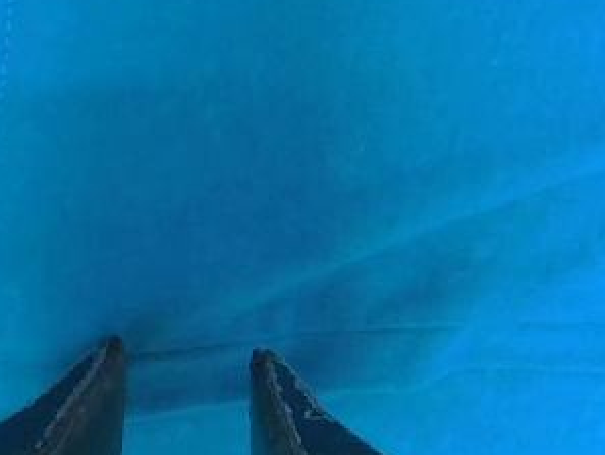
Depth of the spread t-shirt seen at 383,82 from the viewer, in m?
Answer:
0.149 m
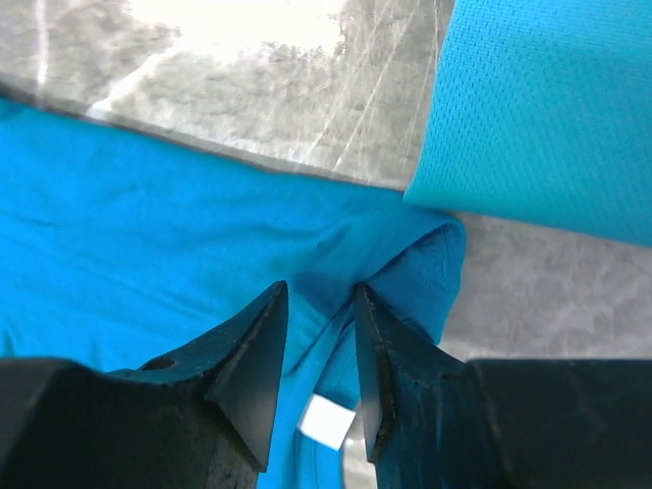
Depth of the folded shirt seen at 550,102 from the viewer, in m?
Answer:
0.090 m
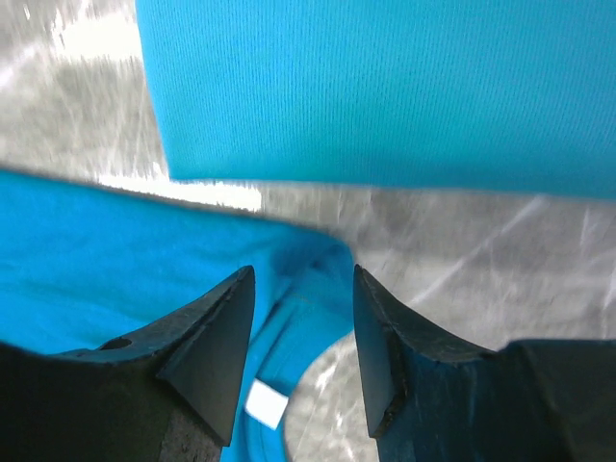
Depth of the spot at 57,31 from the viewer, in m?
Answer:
0.148 m
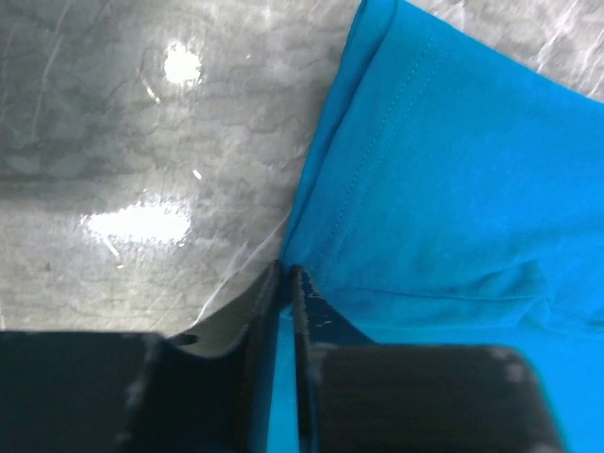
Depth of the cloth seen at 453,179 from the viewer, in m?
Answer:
0.151 m
